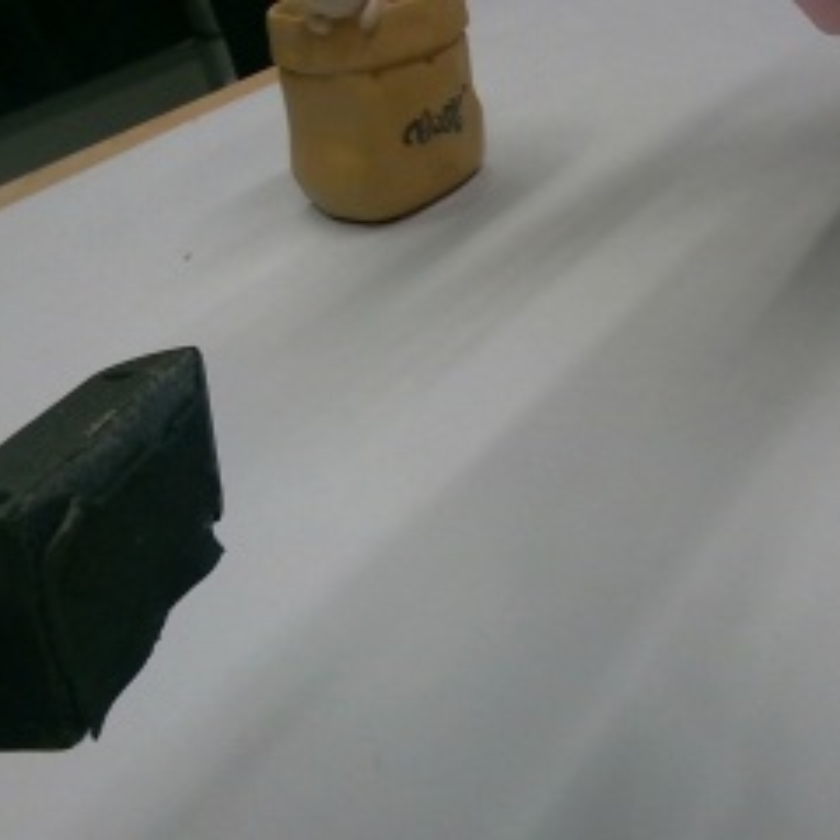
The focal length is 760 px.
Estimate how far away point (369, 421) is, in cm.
22.2
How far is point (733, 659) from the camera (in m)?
0.151
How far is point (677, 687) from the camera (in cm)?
14.9
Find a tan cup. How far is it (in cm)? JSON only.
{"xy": [376, 85], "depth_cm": 27.9}
